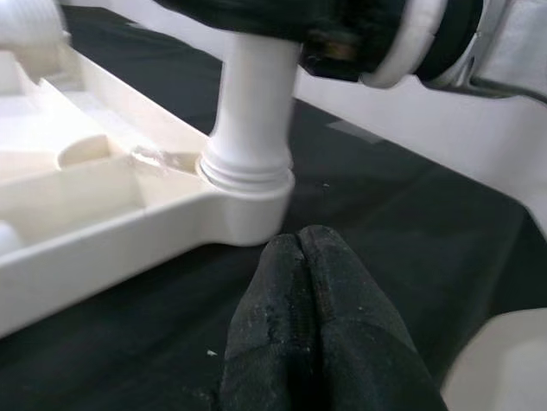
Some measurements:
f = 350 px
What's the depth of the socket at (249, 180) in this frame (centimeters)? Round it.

19 centimetres.

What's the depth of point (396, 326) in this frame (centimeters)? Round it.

6 centimetres.

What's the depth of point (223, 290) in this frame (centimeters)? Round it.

19 centimetres.

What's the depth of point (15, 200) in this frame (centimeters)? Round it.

17 centimetres.

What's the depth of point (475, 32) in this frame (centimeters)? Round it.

16 centimetres.

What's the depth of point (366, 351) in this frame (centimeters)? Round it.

6 centimetres.

